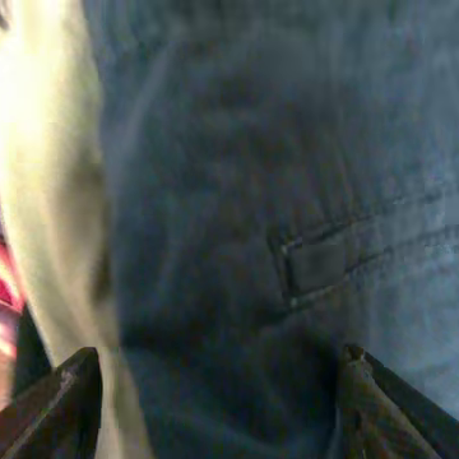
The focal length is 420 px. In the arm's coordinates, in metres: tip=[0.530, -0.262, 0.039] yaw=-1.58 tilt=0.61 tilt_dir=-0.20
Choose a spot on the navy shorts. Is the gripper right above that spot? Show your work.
Navy shorts: pixel (361, 191)
Going straight down, the gripper lands at: (210, 371)
Offset right in the image ≈ 0.040 m
Offset up in the image ≈ 0.047 m
Image right, in the arm's axes = (cos(yaw), sin(yaw)) = (cos(-1.58), sin(-1.58)) = (-0.009, -1.000)
Image up, in the arm's axes = (-sin(yaw), cos(yaw)) = (1.000, -0.009)
Move = offset right × image right + offset up × image up = 0.040 × (-0.009, -1.000) + 0.047 × (1.000, -0.009) = (0.047, -0.040) m
New position = tip + move = (0.530, -0.262) + (0.047, -0.040) = (0.577, -0.302) m
Length of the move = √(0.047² + (-0.040)²) = 0.062 m
Lined up (within 0.02 m)? 0.062 ≥ 0.02, so no
